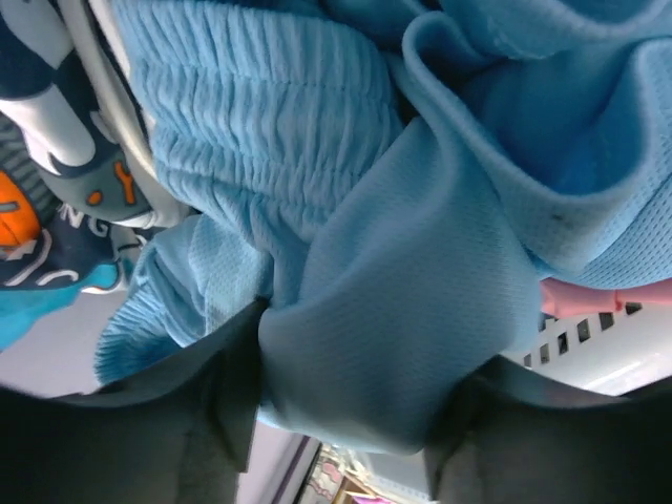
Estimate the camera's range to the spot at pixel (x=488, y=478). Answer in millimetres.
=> 65
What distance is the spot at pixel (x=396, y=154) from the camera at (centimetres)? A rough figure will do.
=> 9
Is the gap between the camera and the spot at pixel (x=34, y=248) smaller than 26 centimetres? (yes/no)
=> yes
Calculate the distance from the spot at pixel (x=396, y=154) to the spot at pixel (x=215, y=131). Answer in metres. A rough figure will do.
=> 0.05
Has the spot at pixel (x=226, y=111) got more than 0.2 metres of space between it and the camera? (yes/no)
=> no
